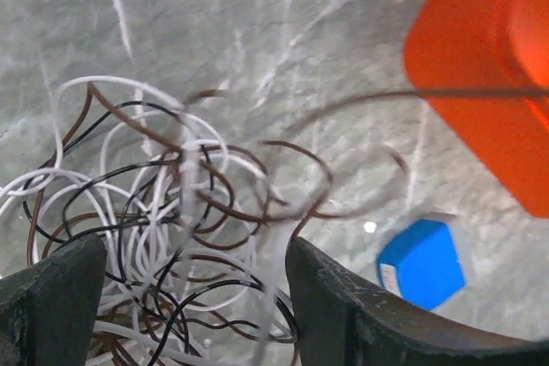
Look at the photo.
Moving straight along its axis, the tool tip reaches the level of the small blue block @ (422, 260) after 4.0 cm.
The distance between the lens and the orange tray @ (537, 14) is 29.0 cm.
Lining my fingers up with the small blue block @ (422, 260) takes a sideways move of 12.1 cm right.
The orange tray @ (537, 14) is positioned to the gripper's right.
